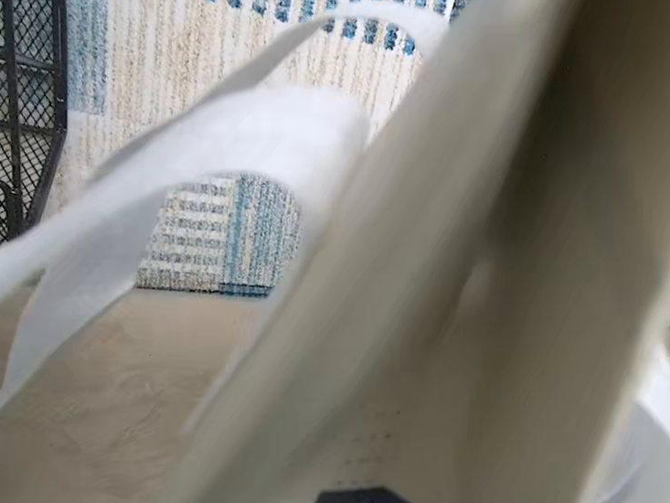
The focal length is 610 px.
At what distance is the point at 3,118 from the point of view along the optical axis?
17.29 inches

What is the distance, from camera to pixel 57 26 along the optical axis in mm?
416

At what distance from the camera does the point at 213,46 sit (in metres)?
0.443

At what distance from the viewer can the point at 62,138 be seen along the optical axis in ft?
1.476

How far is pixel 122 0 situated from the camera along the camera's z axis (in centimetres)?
42.4

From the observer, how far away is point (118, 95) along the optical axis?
0.449 metres

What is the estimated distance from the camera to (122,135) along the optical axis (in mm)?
462

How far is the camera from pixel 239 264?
20.36 inches
